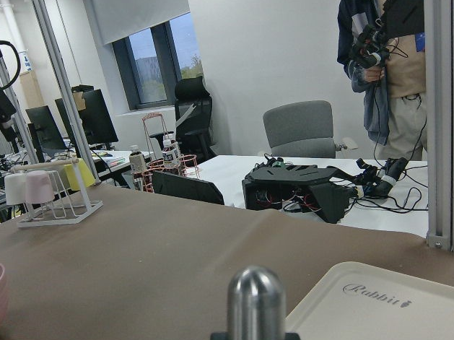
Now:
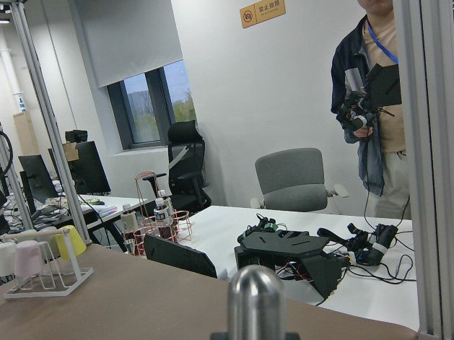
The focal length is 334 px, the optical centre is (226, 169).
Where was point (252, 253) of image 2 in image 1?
[259, 184]
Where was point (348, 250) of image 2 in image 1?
[356, 185]
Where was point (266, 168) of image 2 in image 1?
[274, 121]
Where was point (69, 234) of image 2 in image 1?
[78, 165]
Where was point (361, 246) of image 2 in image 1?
[370, 180]
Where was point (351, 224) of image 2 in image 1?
[360, 159]
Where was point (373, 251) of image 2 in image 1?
[382, 183]
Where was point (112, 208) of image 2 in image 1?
[120, 159]
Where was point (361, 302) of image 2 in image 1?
[367, 228]
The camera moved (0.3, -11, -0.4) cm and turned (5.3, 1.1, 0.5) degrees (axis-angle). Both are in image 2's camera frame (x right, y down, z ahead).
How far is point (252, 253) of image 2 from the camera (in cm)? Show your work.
In image 1: (259, 184)
Lens distortion: small
Without the rotation = (259, 184) rotated by (-5.3, -1.1, -0.5) degrees = (253, 215)
Shift in y = 215 - 253 = -38 px
Pixels from centre = 215 - 169 = 46 px
Depth = (focal length × move down - pixels from centre × move ahead) / shift = (334 × (-11) - 46 × (-0.4)) / (-38) = (-3674 - (-18.4)) / (-38) = -3655.6 / (-38) = 96.2 cm
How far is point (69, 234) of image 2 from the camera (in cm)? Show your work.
In image 1: (78, 165)
Lens distortion: small
Without the rotation = (78, 165) rotated by (-5.3, -1.1, -0.5) degrees = (70, 197)
Shift in y = 197 - 234 = -37 px
Pixels from centre = 197 - 169 = 28 px
Depth = (focal length × move down - pixels from centre × move ahead) / shift = (334 × (-11) - 28 × (-0.4)) / (-37) = (-3674 - (-11.2)) / (-37) = -3662.8 / (-37) = 99.0 cm
